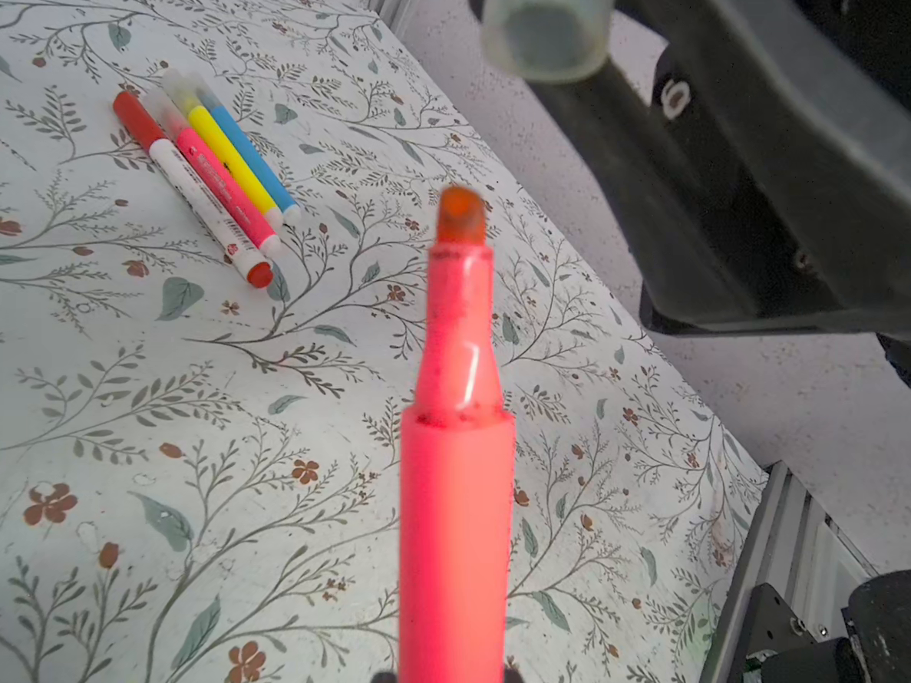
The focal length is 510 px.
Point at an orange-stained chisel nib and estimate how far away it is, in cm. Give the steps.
Location: (456, 420)
Edge pixels: (400, 528), (509, 530)
Size in the image = sqrt((509 - 400)^2 + (530 - 528)^2) = 109 px
Real size: about 1.4 cm
Distance from the camera = focal length * real size / size in the image = 510 * 1.4 / 109 = 6.6 cm
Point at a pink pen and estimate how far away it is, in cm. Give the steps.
Location: (210, 168)
Edge pixels: (148, 92), (281, 257)
Size in the image = sqrt((281 - 148)^2 + (257 - 92)^2) = 212 px
Real size: about 13.7 cm
Distance from the camera = focal length * real size / size in the image = 510 * 13.7 / 212 = 33.0 cm
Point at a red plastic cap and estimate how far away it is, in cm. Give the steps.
Location: (128, 107)
Edge pixels: (117, 96), (154, 141)
Size in the image = sqrt((154 - 117)^2 + (141 - 96)^2) = 58 px
Real size: about 3.5 cm
Distance from the camera = focal length * real size / size in the image = 510 * 3.5 / 58 = 30.8 cm
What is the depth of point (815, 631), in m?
0.438
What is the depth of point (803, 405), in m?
0.555
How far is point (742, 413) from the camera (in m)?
0.594
